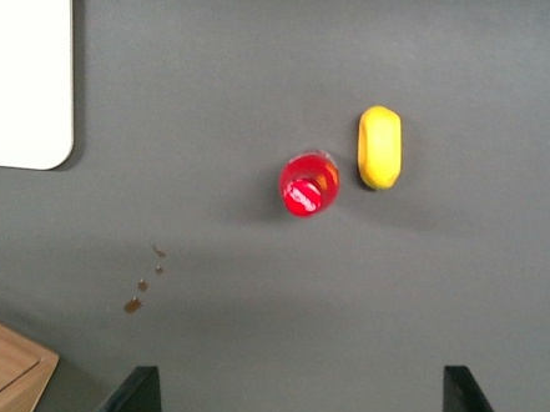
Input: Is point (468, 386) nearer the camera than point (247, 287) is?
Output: Yes
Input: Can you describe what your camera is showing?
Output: A grey surface holds a shiny red object and a yellow rounded one, with some brown spots, part of a white item and a wooden corner at the left, and dark gripper fingers at the bottom edge.
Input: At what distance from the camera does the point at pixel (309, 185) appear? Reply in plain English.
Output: 34.1 cm.
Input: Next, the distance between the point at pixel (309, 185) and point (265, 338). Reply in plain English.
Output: Somewhere around 28.0 cm.
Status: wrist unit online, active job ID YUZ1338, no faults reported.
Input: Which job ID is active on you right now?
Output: The active job ID is YUZ1338.
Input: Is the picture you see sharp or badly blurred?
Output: Fairly sharp
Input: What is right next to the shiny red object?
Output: A yellow rounded object
